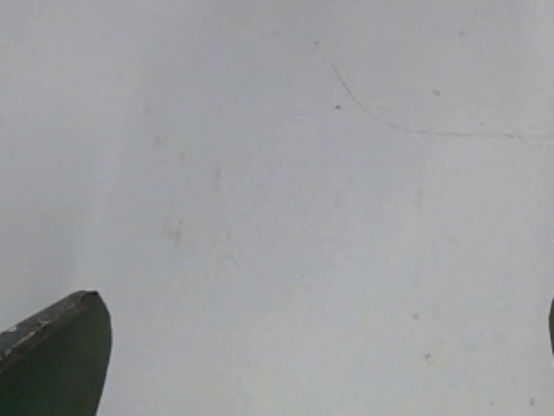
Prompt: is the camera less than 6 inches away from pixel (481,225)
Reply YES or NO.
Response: NO

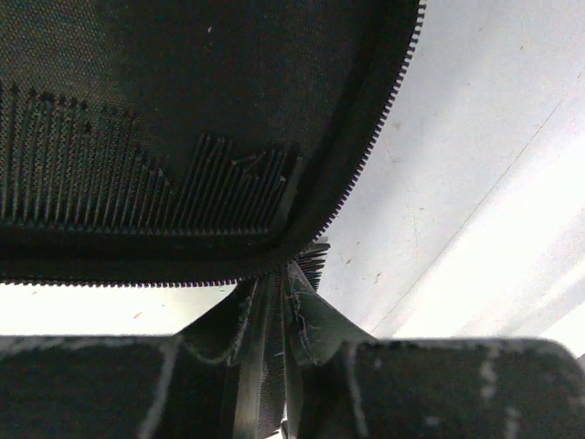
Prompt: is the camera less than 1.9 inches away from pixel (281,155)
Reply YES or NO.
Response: NO

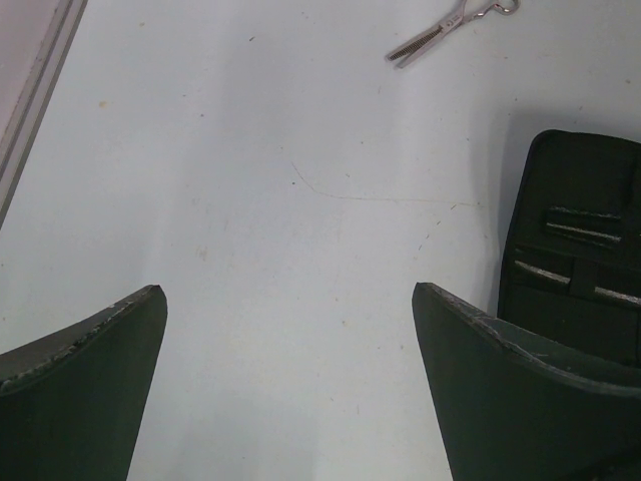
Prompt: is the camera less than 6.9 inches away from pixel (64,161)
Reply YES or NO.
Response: NO

